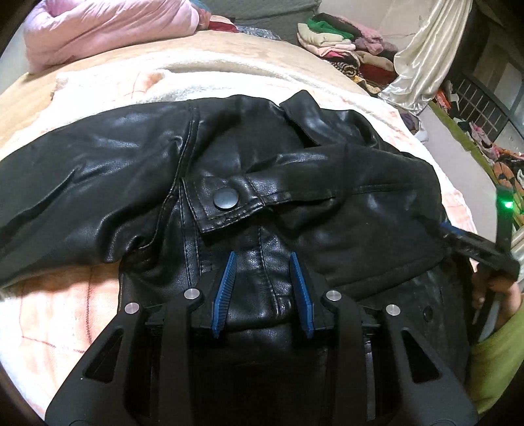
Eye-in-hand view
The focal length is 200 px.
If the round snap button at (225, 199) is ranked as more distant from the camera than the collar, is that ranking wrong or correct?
wrong
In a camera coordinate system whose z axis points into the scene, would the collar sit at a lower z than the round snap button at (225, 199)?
no
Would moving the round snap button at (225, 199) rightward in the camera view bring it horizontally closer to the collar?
yes
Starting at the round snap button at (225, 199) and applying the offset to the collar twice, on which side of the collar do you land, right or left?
right
